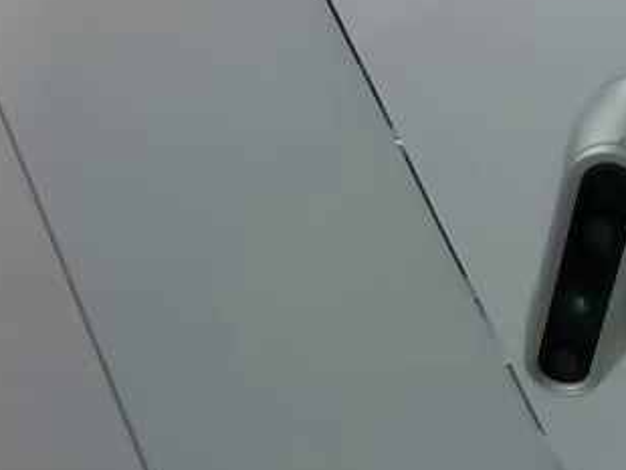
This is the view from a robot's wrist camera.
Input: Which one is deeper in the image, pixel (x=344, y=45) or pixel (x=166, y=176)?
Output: pixel (x=344, y=45)
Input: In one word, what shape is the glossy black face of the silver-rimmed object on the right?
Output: Oval
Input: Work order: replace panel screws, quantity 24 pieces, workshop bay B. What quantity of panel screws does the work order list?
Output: 24 pieces
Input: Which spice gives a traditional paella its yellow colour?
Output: Saffron
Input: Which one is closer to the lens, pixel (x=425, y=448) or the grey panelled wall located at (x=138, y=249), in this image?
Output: grey panelled wall located at (x=138, y=249)
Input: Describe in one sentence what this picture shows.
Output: A plain grey surface is divided by slanting dark seams, with part of a silver-rimmed device with a glossy black front at the right edge.
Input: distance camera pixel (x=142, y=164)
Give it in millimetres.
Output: 727
